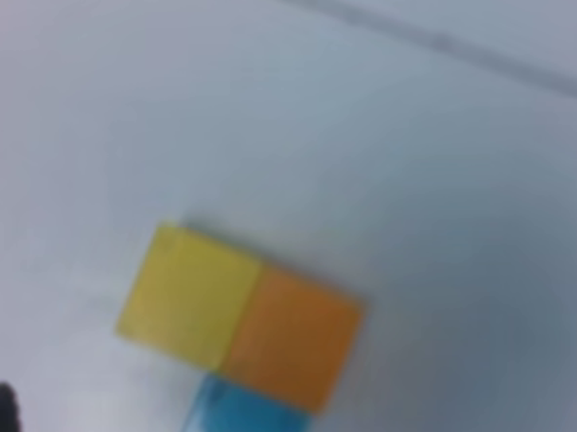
At what distance from the camera does pixel (256, 330) appear?
Options: 0.302 metres | 0.163 metres
Answer: 0.302 metres
How much distance separates the camera from pixel (100, 101)?
Options: 1.561 metres | 0.151 metres | 0.329 metres | 0.717 metres
Answer: 0.329 metres
I'd like the distance from the camera to pixel (20, 319).
Options: 0.659 metres | 0.321 metres
Answer: 0.321 metres
